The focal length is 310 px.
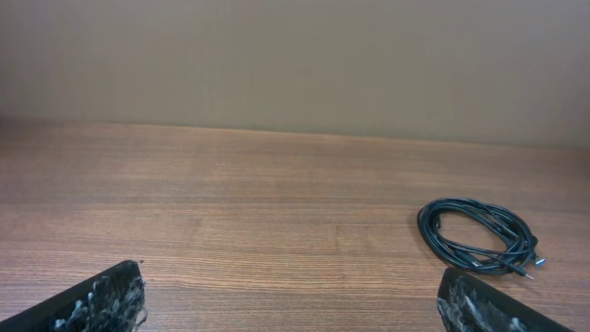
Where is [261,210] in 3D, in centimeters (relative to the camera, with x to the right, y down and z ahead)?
(-4.3, 5.8, 40.2)

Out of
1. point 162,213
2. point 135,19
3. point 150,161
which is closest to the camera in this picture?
point 162,213

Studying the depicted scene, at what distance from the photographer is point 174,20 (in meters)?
0.533

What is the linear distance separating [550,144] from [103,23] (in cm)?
91.1

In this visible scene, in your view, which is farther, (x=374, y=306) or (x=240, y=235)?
(x=240, y=235)

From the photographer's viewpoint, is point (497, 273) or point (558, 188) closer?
point (497, 273)

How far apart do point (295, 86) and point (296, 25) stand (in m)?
0.108

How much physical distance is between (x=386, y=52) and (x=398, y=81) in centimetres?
6.1

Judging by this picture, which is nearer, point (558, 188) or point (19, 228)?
point (19, 228)

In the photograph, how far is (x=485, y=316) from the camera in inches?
2.86

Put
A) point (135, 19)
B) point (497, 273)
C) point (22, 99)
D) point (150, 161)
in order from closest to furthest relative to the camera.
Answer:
point (497, 273) < point (150, 161) < point (135, 19) < point (22, 99)

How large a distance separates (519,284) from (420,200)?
0.156m

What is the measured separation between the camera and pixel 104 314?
77 mm

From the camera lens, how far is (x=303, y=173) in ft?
1.617

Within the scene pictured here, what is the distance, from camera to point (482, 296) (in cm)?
7.5

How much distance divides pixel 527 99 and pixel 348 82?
14.19 inches

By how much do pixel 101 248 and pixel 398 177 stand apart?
41.8 centimetres

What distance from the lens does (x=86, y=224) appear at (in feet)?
1.170

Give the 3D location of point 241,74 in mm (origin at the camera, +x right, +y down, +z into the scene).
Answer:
(-100, -171, 581)

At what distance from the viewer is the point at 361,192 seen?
1.491 ft

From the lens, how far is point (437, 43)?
1.833 ft

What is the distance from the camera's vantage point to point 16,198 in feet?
1.279

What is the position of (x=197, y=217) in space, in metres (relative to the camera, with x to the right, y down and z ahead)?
(-0.121, 0.063, 0.382)
